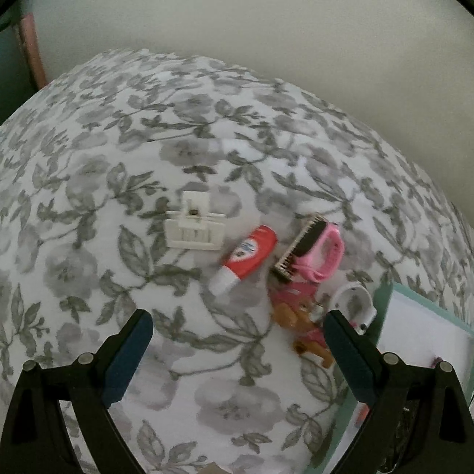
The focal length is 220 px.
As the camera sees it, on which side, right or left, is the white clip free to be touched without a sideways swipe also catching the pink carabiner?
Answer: left
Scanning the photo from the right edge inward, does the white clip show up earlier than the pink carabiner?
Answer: no
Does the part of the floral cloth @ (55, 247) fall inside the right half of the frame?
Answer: no
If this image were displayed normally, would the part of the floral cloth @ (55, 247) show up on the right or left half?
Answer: left
